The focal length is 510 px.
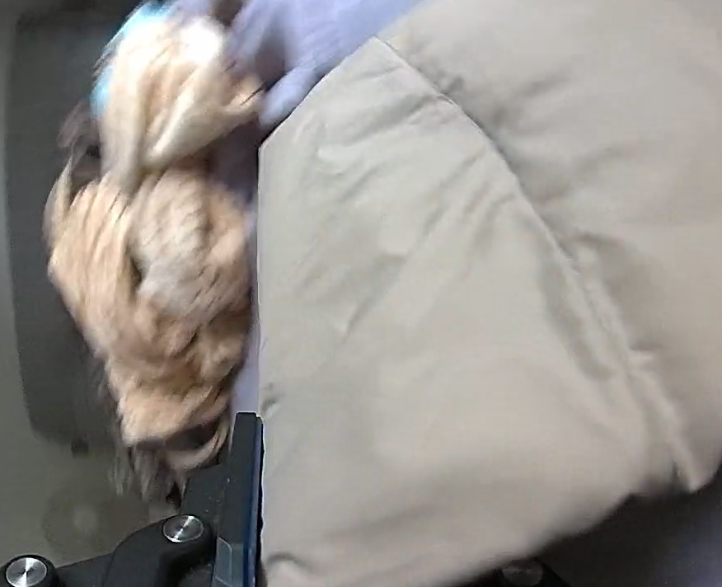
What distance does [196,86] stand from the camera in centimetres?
46.9

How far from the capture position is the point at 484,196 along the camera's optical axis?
4.22 inches

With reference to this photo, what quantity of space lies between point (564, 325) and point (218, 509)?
7.0cm

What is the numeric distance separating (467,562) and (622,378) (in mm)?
38

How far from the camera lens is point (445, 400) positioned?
0.08 meters

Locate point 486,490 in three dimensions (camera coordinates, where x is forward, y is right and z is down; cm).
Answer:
(6.9, 1.9, 2.8)

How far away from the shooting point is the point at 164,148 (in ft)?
1.64

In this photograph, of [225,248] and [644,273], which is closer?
[644,273]

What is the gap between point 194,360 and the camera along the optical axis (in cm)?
58.9

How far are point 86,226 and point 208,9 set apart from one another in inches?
13.05

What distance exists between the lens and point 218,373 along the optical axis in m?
0.59

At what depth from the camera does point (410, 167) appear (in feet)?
0.40

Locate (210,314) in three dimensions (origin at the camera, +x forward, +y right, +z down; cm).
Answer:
(58.8, -17.8, 2.5)

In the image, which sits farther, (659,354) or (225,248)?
(225,248)

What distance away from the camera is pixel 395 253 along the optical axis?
0.11 metres

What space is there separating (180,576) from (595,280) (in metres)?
0.09

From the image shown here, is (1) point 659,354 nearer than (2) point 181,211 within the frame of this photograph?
Yes

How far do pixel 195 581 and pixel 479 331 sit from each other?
0.208 feet

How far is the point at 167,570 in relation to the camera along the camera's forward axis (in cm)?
6.6

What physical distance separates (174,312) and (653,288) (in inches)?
22.53

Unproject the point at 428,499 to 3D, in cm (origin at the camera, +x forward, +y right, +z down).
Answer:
(7.2, 1.1, 3.0)
